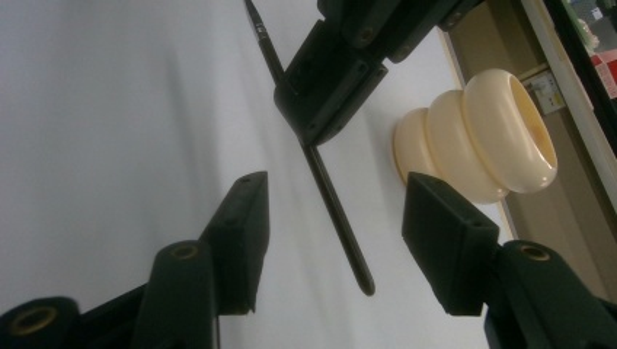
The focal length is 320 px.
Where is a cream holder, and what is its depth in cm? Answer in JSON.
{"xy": [472, 141], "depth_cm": 23.1}
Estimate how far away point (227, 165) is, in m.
0.163
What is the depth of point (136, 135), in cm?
13.5
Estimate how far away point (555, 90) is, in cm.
126.9
